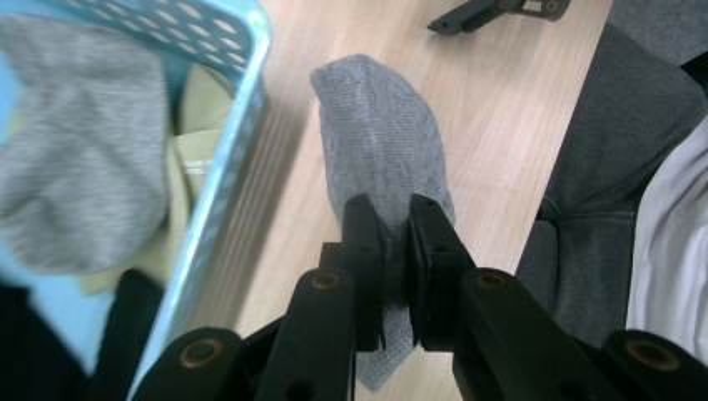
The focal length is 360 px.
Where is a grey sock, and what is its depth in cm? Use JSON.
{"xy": [82, 161], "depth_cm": 18.1}
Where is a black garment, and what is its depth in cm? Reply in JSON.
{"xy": [640, 111], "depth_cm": 34.1}
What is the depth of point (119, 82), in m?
0.19
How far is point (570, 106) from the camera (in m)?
0.25
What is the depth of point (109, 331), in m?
0.20
